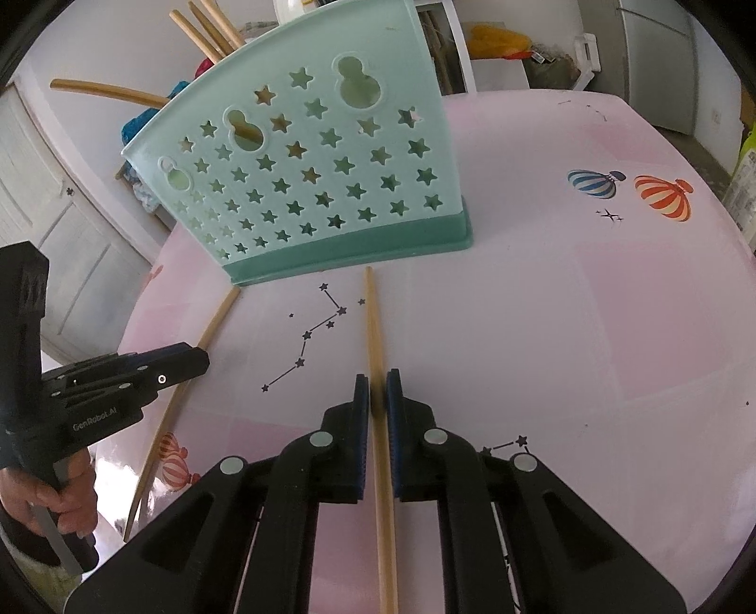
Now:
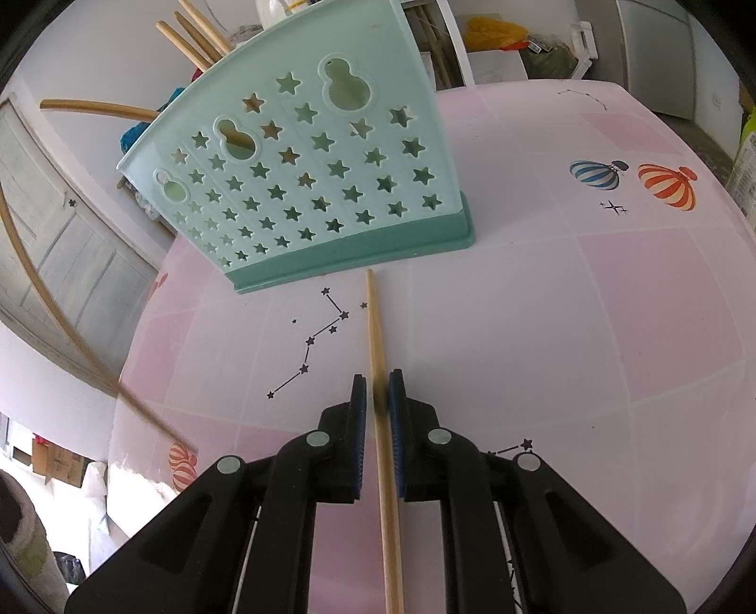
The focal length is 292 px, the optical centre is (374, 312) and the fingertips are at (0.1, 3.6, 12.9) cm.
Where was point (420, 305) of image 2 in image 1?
[421, 303]
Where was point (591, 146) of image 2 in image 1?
[589, 156]
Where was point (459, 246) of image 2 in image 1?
[457, 247]
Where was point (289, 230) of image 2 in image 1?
[291, 224]
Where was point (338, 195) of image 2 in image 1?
[341, 191]
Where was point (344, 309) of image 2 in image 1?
[342, 304]
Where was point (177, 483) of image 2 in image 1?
[167, 475]
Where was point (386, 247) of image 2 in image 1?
[385, 245]
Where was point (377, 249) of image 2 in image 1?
[377, 247]
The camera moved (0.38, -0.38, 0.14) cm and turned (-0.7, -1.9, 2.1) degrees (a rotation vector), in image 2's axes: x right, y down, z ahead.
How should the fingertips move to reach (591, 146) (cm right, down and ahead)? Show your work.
Same point in image 1: (589, 156)
Lens distortion: too large to triangulate
Depth by eye ≈ 16.3 cm
Right of the camera ≈ 18.2 cm
Down from the camera ≈ -13.9 cm
From the fingertips = (right, down, depth) - fingertips = (18.2, -13.9, 16.3) - (0.1, 3.6, 12.9) = (18.1, -17.5, 3.4) cm
Between the fingers? no
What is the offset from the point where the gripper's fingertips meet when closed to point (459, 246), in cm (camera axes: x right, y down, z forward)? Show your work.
Same point in image 1: (457, 247)
Lens distortion: small
Corrected for the turn = (457, 247) rotated by (0.7, 1.9, -2.1) degrees = (465, 239)
Disparity in y = 239 - 246 = -7 px, too small to triangulate
Depth by eye ≈ 15.4 cm
Right of the camera ≈ 4.7 cm
Down from the camera ≈ -3.7 cm
From the fingertips = (right, down, depth) - fingertips = (4.7, -3.7, 15.4) - (0.1, 3.6, 12.9) = (4.6, -7.3, 2.5) cm
Between the fingers? no
